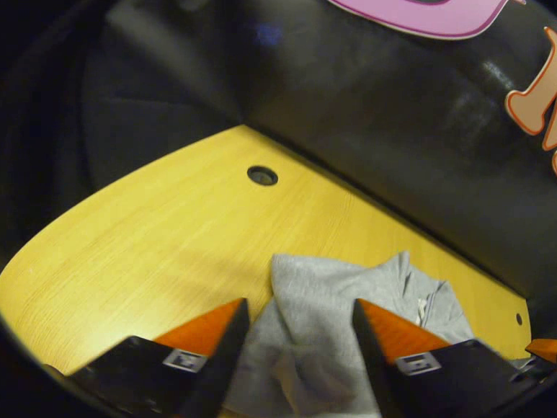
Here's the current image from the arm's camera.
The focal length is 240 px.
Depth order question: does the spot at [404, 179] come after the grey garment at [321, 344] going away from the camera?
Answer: Yes.
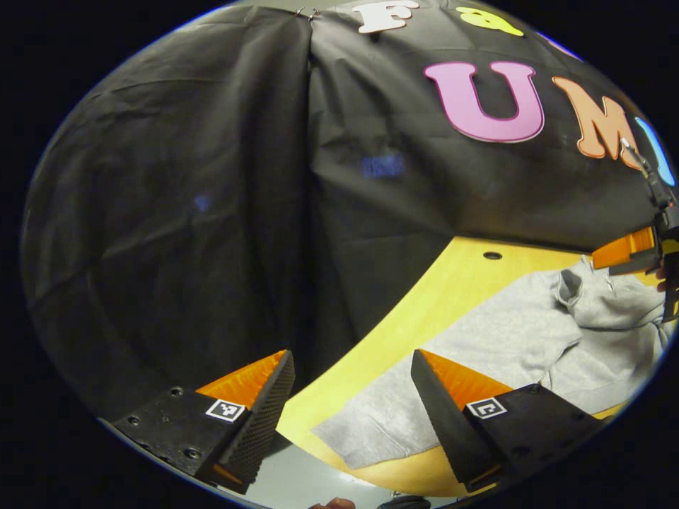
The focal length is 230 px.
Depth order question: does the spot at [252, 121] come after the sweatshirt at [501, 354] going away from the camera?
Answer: Yes.
